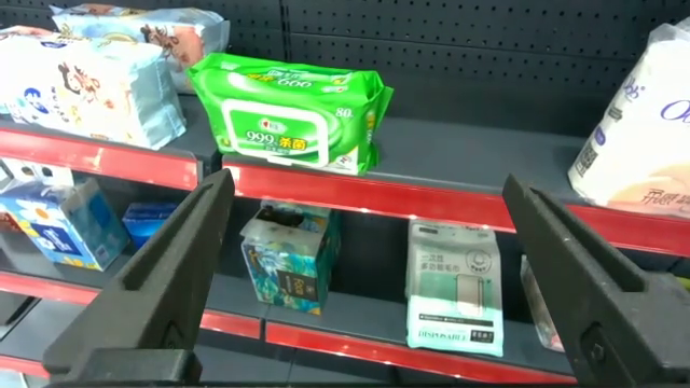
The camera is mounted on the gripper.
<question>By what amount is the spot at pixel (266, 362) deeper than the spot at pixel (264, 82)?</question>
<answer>56.9 cm</answer>
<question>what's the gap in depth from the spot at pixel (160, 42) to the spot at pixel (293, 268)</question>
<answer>19.1 cm</answer>
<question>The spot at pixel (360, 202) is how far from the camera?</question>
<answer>42.6 cm</answer>
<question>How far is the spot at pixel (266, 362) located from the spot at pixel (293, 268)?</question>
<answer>40.4 cm</answer>
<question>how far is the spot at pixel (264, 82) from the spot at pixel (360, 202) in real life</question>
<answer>17.1 cm</answer>
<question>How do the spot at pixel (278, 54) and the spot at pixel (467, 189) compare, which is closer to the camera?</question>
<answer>the spot at pixel (467, 189)</answer>
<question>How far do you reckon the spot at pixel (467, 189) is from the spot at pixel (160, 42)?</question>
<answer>43.9 cm</answer>
